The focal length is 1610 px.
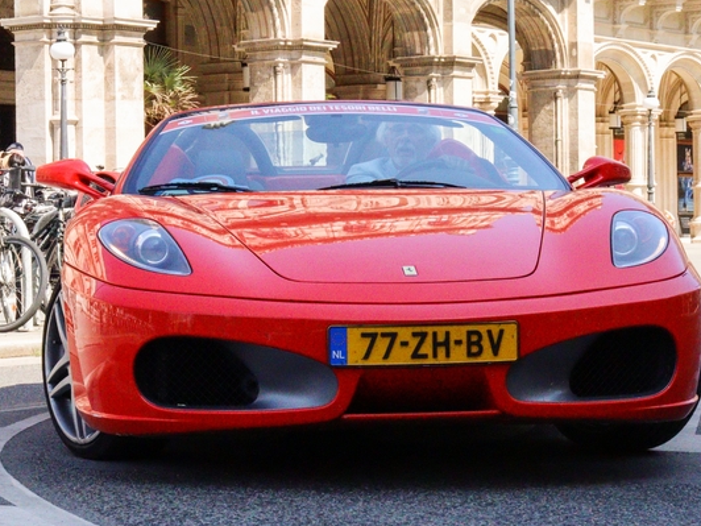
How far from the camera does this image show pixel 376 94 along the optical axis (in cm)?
3459

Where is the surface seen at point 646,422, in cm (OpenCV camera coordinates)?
(83, 45, 448)

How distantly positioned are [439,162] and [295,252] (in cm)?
123

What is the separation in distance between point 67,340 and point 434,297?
1174 millimetres

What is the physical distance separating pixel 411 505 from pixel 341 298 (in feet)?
1.85

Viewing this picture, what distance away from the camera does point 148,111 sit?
1055 inches

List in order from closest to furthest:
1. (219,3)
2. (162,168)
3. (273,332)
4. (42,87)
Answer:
(273,332)
(162,168)
(42,87)
(219,3)

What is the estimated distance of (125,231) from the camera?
14.9ft

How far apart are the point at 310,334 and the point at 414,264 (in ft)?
1.22

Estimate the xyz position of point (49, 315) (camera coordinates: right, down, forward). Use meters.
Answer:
(-1.01, 0.18, 5.38)

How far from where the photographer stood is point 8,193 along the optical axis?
1080cm

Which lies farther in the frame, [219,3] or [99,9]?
[219,3]

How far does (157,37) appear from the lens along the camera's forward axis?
107 ft

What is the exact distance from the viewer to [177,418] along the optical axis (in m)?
4.29

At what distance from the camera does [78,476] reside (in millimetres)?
4589

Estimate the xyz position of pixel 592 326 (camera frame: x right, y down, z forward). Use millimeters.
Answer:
(637, 167, 4234)

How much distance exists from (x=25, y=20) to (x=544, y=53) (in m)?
13.6

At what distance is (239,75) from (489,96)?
5.75m

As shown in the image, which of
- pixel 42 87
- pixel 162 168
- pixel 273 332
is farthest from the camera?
pixel 42 87

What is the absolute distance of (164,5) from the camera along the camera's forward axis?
32.9 metres

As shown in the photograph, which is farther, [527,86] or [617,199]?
[527,86]

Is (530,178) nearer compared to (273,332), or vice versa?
(273,332)

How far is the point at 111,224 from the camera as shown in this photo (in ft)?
15.2
